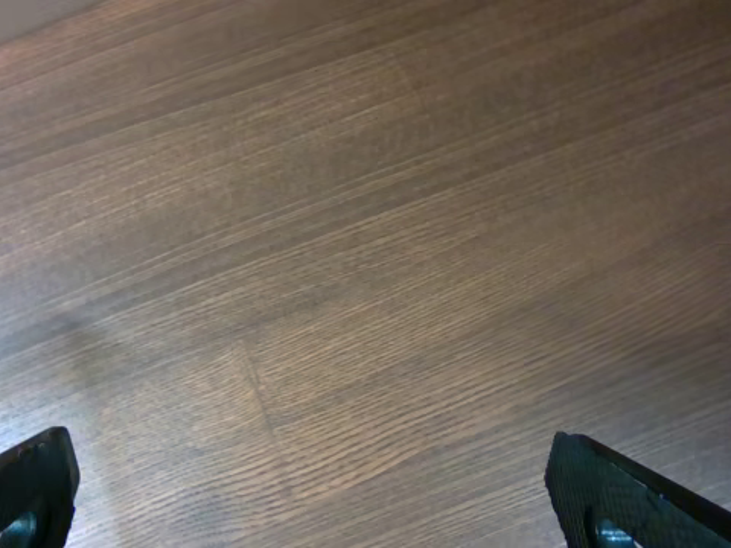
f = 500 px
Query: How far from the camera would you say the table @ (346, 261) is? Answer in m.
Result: 0.31
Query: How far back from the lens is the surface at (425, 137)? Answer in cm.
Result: 34
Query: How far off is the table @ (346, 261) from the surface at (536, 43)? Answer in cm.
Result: 21
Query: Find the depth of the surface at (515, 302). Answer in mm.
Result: 306
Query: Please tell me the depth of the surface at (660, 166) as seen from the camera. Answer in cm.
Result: 33
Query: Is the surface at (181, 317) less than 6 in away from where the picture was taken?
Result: no
